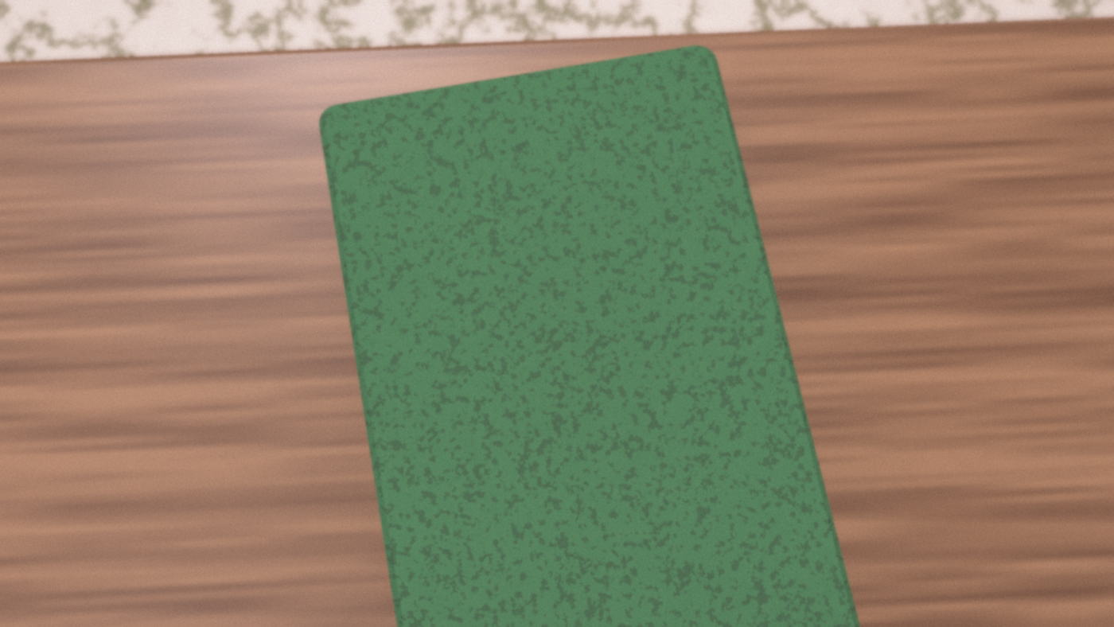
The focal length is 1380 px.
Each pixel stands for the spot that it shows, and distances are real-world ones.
The spot at x=1089, y=464 from the spot at x=476, y=463, distance?

It comes to 10.1 centimetres.

how far away is the spot at x=1089, y=464 from the camera in this shot

It's roughly 22.2 centimetres from the lens.

The spot at x=476, y=463: less than 10 centimetres from camera? Return a boolean.

false

Say the depth of the spot at x=569, y=516.

19.4 centimetres.

